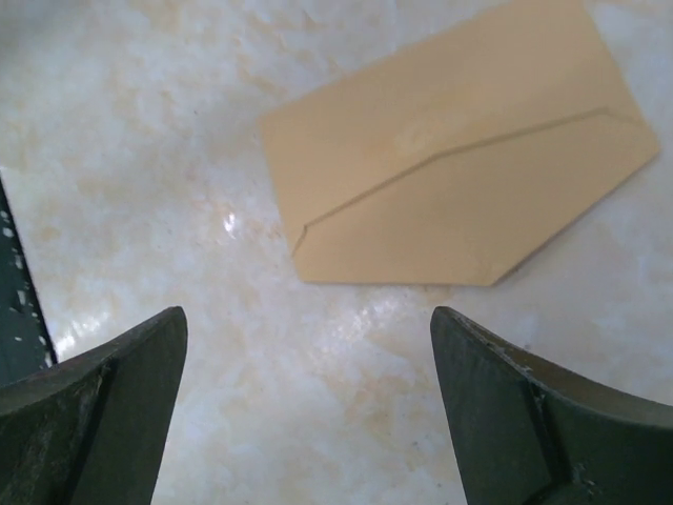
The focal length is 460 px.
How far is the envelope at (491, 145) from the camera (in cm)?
27.4
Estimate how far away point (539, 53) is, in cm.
27.5
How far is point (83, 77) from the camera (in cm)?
40.0
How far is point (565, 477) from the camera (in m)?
0.071
